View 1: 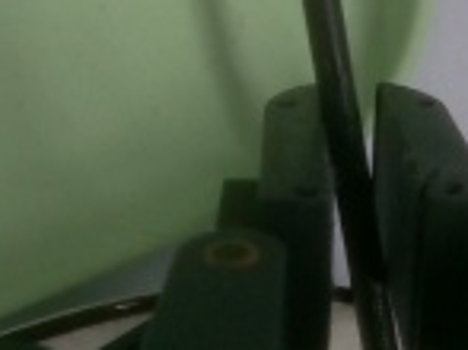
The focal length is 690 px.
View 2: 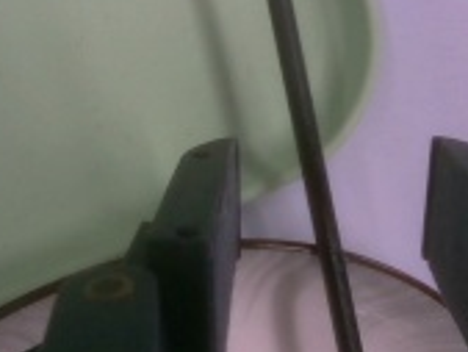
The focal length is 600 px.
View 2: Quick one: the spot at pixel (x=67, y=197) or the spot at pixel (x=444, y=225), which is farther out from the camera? the spot at pixel (x=67, y=197)
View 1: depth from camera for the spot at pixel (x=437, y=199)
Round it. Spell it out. seven centimetres
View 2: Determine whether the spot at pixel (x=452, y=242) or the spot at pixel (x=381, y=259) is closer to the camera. the spot at pixel (x=452, y=242)
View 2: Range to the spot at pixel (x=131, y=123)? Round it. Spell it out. fifteen centimetres
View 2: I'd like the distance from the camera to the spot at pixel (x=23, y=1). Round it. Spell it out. fourteen centimetres
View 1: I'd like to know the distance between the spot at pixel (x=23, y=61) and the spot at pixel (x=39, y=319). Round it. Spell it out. four centimetres
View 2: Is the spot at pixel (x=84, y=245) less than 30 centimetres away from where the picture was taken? yes
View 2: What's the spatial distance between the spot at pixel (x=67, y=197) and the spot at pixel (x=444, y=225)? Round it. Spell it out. nine centimetres
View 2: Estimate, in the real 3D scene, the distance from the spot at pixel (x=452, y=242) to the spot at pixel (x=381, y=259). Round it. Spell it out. nine centimetres
